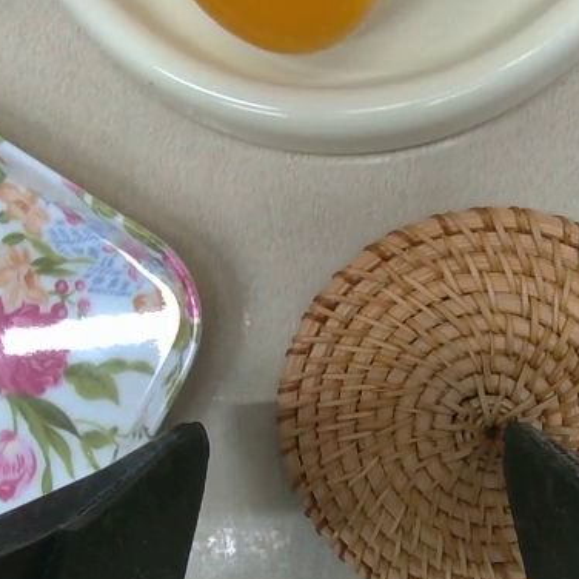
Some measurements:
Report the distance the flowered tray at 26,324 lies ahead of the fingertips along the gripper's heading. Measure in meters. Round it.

0.03 m.

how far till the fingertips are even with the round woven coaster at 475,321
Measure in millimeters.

24 mm.

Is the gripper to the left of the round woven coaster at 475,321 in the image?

Yes.

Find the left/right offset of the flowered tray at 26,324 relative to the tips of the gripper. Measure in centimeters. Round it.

Left: 9 cm.

